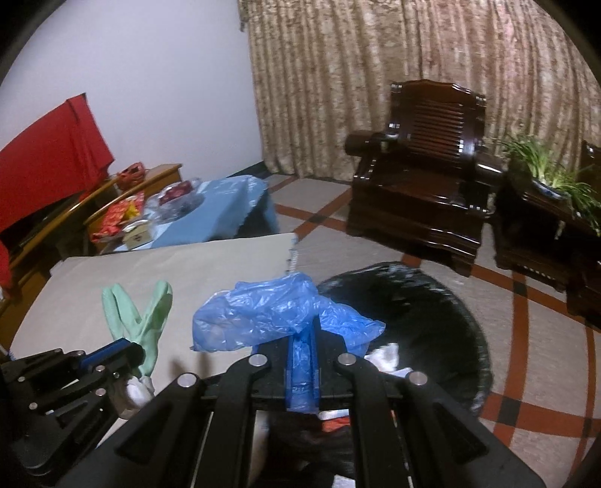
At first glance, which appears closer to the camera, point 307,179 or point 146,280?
point 146,280

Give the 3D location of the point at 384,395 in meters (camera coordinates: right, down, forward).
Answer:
(0.026, 0.044, 0.060)

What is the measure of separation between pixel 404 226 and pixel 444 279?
13.89 inches

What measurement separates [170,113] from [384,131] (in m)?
1.798

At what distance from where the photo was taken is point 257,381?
0.073 m

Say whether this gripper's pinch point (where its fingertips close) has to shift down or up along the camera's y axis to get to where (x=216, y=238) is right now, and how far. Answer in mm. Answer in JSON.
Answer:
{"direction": "up", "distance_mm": 96}

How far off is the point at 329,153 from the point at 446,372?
2.166m

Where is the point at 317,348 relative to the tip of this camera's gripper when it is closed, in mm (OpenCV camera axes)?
(6, 2, -39)

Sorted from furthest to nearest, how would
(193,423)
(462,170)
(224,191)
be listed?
(462,170), (224,191), (193,423)

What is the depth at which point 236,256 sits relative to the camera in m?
0.549

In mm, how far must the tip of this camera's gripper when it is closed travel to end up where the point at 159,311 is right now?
132

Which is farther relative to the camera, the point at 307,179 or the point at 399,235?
the point at 307,179

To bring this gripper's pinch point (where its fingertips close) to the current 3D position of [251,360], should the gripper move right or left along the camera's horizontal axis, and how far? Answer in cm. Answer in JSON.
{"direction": "left", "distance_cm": 2.0}

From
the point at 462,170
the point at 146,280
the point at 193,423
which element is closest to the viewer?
the point at 193,423

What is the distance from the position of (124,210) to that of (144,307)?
55.1 centimetres

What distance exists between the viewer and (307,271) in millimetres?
1221

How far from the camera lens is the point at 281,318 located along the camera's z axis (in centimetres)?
10.9

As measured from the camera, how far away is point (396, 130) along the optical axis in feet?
4.462

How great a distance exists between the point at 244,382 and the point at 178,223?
84.1 centimetres

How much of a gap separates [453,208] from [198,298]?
1092 mm

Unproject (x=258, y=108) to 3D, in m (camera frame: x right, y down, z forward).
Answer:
(-0.487, -1.682, 2.215)

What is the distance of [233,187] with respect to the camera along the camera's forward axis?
3.160 ft

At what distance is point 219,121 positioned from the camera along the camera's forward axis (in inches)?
76.63

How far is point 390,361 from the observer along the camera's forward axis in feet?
1.232

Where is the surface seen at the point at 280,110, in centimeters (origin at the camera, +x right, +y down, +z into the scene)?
(-21.2, -153.0, 208.2)

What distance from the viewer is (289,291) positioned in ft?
0.386

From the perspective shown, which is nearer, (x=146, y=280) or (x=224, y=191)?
(x=146, y=280)
